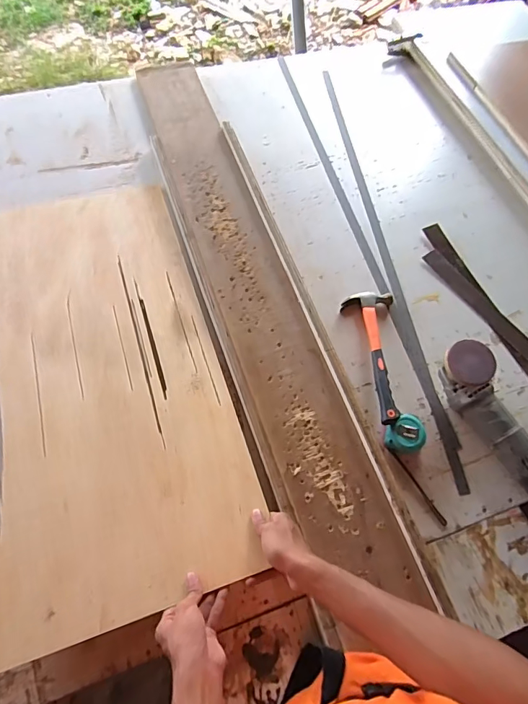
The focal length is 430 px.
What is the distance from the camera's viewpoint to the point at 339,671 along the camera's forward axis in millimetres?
486

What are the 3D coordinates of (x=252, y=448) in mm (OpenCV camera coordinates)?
(-19, 156, 696)

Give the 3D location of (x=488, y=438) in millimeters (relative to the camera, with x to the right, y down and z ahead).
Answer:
(378, 146, 723)

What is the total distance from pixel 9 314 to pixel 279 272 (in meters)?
0.508

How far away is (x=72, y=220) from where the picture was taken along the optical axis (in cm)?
89.0

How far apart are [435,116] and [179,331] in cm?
95.3

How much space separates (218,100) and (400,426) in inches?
36.70

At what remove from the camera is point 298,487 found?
0.679 meters

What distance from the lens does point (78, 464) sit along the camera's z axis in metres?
0.663

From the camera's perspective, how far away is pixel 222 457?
66.7cm

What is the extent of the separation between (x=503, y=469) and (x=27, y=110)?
1.290 m

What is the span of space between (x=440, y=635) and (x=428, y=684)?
1.73 inches

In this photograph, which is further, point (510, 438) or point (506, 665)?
point (510, 438)

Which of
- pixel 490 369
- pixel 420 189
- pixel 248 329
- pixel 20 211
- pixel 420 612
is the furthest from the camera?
pixel 420 189

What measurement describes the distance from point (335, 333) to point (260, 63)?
2.910ft

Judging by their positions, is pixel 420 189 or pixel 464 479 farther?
pixel 420 189

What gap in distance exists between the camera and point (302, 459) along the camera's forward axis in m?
0.697

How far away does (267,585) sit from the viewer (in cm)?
63.1

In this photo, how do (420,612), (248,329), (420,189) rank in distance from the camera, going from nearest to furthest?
(420,612) → (248,329) → (420,189)

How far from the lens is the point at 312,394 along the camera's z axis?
29.38 inches

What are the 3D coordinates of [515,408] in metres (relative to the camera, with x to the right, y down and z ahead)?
(0.456, 0.103, 0.781)

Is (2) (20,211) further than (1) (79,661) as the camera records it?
Yes

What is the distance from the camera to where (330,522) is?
0.657 m
